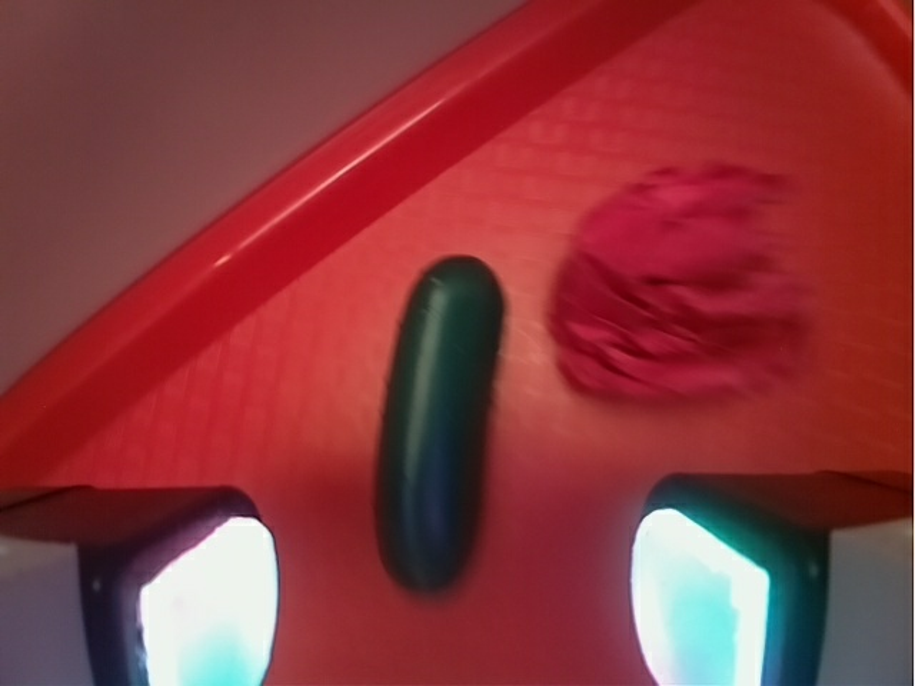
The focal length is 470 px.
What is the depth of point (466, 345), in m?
0.112
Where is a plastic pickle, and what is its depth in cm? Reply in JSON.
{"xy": [438, 428], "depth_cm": 11.0}
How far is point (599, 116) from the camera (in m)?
0.127
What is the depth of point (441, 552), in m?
0.111
